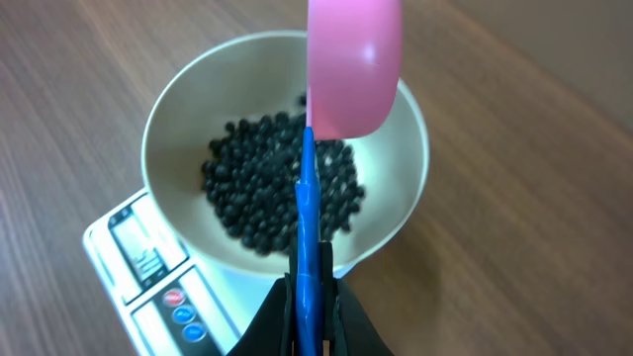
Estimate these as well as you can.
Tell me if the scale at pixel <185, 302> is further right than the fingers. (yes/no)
No
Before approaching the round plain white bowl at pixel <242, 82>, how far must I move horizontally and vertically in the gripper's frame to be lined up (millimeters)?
54 left, then 36 up
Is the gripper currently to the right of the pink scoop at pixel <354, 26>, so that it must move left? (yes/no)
No
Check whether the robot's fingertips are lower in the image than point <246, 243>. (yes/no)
Yes
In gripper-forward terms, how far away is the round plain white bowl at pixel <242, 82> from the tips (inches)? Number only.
7.0
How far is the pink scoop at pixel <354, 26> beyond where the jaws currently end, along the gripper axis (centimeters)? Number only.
5.1
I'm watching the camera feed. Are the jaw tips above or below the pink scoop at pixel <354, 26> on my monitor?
Below
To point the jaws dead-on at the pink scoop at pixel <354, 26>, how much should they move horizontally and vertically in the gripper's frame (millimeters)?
14 right, then 73 up
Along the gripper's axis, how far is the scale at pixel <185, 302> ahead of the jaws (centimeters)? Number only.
9.6
